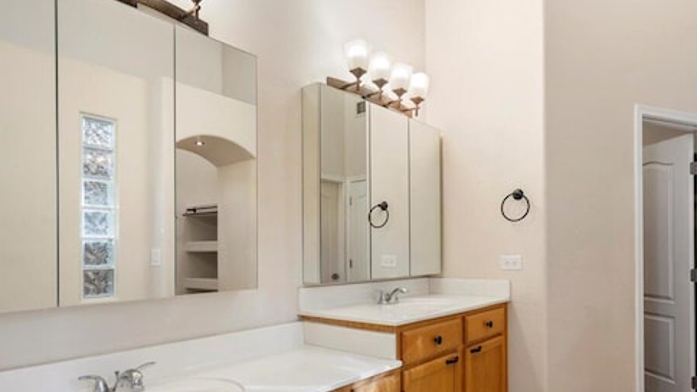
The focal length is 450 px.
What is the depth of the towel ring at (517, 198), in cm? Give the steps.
Edges: (515, 188), (515, 223)
Physical size ~ 20.3 cm
Apparent size = 223 - 188 = 35 px
Distance from the camera = focal length * physical size / apparent size = 450 * 20.3 / 35 = 261.0 cm
